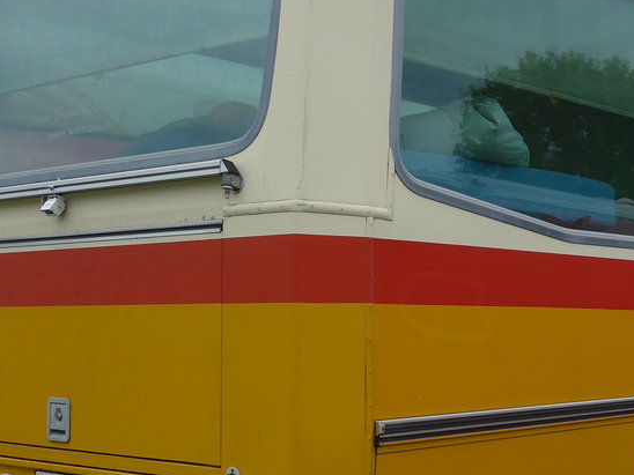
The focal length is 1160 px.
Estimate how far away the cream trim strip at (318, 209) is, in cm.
328.1
